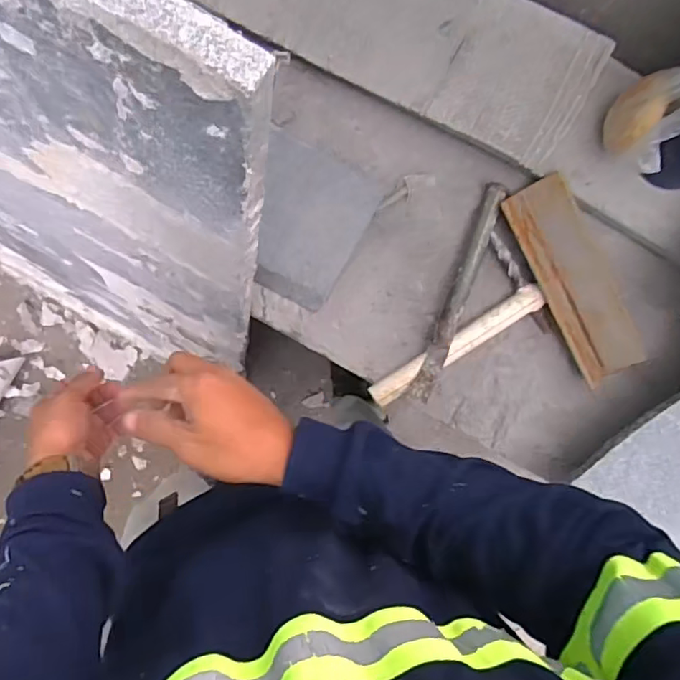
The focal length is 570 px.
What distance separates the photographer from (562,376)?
62.4 cm

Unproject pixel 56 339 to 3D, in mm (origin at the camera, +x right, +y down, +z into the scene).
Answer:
(-664, 4, 1325)

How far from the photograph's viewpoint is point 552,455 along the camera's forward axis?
622 mm

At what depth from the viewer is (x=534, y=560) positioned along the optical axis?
33.6 centimetres

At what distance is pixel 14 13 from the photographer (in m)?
0.248

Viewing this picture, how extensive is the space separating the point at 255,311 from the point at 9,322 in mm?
968

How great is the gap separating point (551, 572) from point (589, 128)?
43.9cm

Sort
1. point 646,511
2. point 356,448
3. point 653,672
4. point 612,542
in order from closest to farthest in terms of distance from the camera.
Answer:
point 653,672, point 612,542, point 356,448, point 646,511

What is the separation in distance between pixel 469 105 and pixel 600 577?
43.8cm

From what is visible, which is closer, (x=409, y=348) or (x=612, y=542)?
(x=612, y=542)

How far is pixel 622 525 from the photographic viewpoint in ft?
1.093

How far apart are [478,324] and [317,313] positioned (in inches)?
6.76

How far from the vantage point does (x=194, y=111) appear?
25.3cm

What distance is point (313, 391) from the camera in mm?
1351

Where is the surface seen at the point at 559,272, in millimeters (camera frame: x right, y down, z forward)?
(231, -68, 616)

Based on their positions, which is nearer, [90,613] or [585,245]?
[90,613]

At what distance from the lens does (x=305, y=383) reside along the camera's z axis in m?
1.350

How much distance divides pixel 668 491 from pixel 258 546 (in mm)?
405

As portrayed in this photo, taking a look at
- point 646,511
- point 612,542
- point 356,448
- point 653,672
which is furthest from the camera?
point 646,511

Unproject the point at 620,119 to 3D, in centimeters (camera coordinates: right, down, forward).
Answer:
(25.4, -19.7, 54.1)

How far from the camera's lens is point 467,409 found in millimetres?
630

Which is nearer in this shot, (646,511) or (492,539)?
(492,539)

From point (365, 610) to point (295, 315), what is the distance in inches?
14.55
